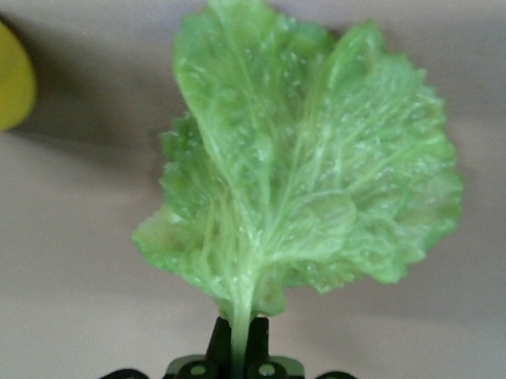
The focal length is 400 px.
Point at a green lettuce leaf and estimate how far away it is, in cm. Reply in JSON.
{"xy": [297, 196], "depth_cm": 14.1}
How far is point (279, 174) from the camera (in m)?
0.140
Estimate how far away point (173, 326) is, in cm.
21.8
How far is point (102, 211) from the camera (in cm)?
18.5
